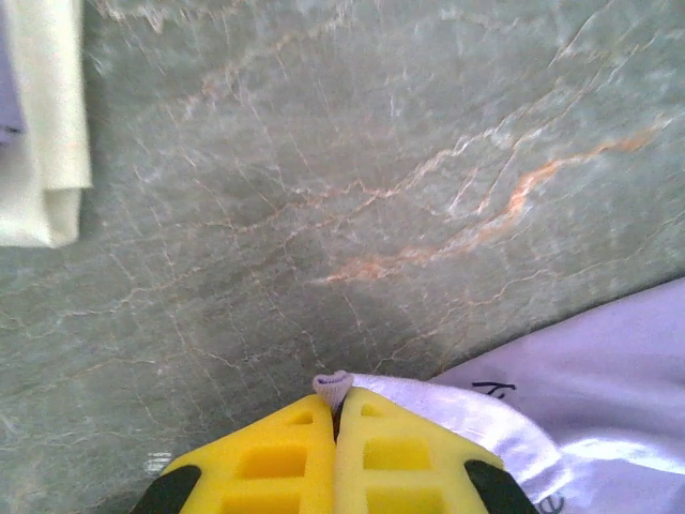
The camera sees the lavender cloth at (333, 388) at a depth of 85 millimeters.
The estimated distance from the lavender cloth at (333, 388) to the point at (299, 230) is 96 millimeters.
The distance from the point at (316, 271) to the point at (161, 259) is 62 millimeters.
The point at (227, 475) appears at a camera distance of 60 millimeters.
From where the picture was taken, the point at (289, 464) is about 73 millimeters away.
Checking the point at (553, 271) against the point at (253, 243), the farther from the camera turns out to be the point at (553, 271).
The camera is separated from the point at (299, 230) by 172 millimeters.
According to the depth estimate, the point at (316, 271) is 176 millimeters from the camera.
